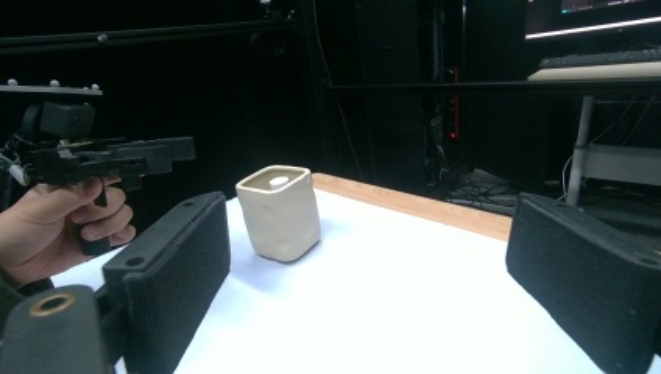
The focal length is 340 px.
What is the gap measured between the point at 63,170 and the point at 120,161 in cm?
5.0

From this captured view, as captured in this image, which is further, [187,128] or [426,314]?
[187,128]

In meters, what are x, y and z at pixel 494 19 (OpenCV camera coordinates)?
(0.864, -0.882, 1.769)

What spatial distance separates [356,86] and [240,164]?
0.589 meters

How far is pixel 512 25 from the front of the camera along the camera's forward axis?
1.700 metres

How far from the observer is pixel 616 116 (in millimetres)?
1589

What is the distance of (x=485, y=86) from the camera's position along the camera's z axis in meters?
1.071

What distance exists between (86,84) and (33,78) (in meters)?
0.117

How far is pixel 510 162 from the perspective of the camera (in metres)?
1.849

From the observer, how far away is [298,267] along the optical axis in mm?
440

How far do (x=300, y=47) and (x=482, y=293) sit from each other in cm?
136.3

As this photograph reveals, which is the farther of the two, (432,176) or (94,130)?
(432,176)

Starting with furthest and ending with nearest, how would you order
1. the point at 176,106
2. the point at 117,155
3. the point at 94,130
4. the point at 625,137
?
1. the point at 625,137
2. the point at 176,106
3. the point at 94,130
4. the point at 117,155

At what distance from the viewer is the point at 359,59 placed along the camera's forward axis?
148.2cm

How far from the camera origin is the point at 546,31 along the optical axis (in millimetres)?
1420

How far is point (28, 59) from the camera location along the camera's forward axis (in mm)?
891

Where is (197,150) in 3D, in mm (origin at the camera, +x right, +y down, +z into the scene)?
(-504, -138, 1278)

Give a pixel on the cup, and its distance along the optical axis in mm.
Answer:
(281, 214), 416 mm
